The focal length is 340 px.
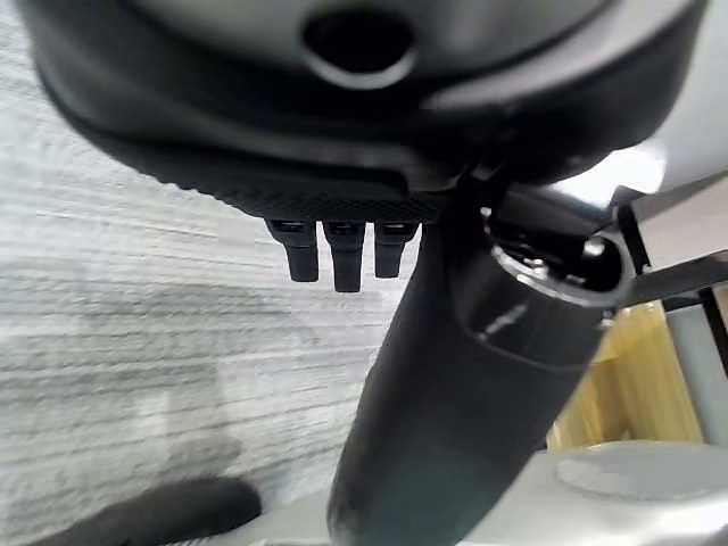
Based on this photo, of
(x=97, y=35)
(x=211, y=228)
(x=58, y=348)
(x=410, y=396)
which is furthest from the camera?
(x=211, y=228)

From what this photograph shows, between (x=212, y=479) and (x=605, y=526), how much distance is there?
232mm

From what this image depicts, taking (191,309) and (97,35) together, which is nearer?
(97,35)

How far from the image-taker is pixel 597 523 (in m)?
0.104

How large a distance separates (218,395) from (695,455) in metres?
0.258

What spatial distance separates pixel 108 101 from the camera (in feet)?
0.145

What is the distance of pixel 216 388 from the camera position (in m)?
0.249

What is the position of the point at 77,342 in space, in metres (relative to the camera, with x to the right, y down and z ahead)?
(-0.186, 0.035, 0.212)

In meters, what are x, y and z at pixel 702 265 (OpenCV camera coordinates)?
(0.241, -0.015, 0.256)

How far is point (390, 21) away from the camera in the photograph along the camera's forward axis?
37 mm

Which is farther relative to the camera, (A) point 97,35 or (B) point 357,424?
(B) point 357,424

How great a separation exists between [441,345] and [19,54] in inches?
13.91

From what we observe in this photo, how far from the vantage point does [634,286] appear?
0.934 ft

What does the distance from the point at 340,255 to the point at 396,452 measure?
10.2 centimetres

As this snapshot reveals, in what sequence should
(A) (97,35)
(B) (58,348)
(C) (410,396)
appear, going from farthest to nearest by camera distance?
(B) (58,348) > (C) (410,396) > (A) (97,35)

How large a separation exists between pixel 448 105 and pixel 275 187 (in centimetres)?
3.3

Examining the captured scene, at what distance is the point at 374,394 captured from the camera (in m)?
0.070

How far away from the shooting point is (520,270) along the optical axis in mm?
49

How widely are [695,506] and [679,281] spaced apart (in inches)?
8.60

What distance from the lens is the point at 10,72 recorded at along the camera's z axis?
0.223m

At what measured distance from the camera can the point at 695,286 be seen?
9.98 inches

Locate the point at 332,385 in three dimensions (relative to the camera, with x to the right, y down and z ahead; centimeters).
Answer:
(-4.2, 8.7, 30.4)

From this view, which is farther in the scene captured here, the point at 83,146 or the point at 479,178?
the point at 83,146
